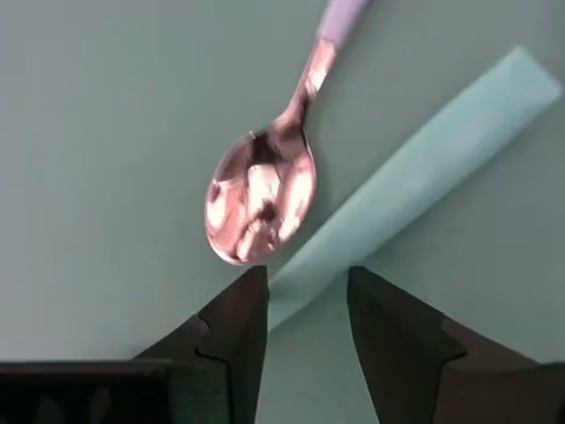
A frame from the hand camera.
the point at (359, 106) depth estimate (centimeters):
11
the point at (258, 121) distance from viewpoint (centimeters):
11
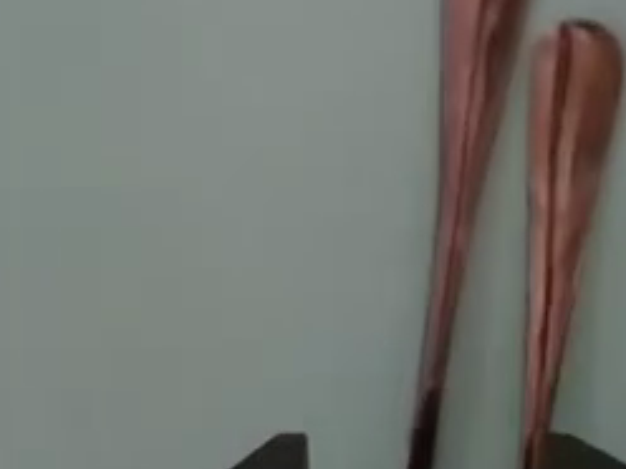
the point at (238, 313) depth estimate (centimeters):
16
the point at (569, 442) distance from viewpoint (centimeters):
10
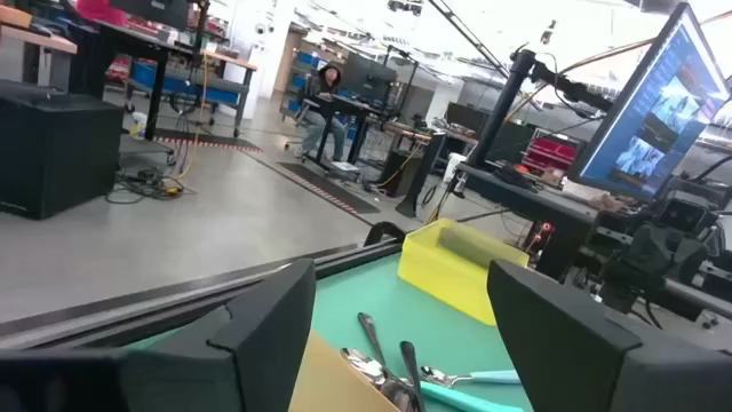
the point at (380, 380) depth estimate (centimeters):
35
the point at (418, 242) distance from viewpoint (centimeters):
67
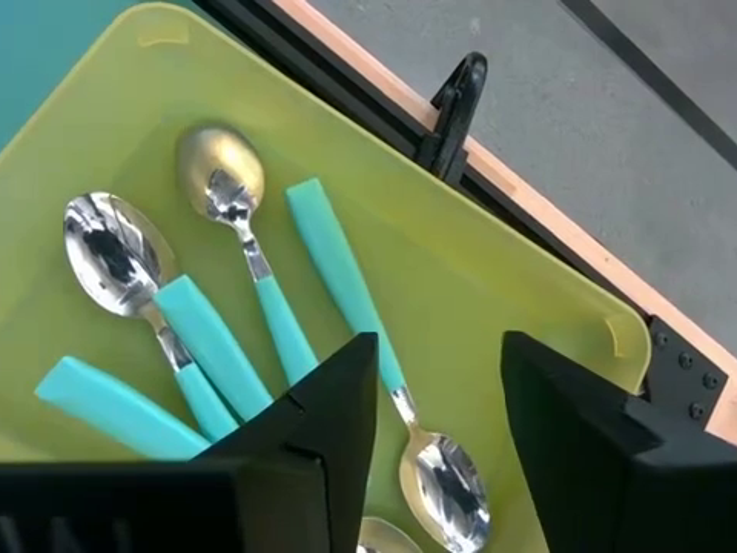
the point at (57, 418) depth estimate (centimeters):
22
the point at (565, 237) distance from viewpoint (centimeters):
27
